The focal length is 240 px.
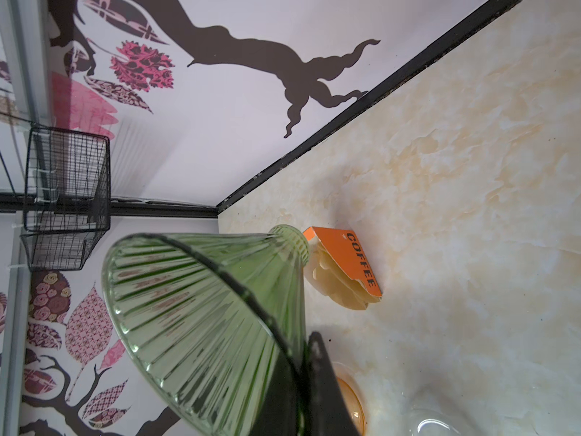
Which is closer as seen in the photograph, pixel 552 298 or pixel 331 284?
pixel 552 298

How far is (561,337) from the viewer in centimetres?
23.7

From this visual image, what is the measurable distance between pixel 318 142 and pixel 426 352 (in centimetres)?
39.5

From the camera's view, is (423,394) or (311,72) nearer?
(423,394)

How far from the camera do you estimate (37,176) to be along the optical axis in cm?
48.4

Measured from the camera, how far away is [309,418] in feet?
0.223

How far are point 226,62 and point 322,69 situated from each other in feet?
0.498

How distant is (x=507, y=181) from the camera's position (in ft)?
0.880

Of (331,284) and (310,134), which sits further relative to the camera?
(310,134)

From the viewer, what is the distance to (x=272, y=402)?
65 millimetres

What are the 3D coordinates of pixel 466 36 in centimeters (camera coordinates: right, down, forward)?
(23.8, -23.0, 30.9)

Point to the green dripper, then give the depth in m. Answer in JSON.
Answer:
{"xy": [209, 324], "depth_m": 0.129}

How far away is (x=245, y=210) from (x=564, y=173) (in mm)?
626

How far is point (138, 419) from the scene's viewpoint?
2.137 feet

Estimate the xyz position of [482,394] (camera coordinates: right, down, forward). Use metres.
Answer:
(0.227, 0.195, 0.286)

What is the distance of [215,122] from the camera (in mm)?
482

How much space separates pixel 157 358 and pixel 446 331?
339 mm

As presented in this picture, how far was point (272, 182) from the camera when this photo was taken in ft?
2.015
